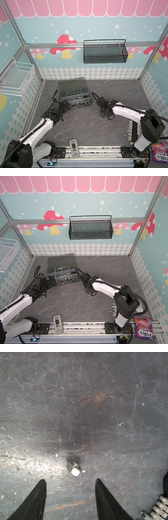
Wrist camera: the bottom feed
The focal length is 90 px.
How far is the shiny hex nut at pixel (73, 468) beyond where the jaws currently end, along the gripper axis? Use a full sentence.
Along where the gripper points, the separation between its tips and the shiny hex nut at pixel (73, 468) is 3 centimeters.

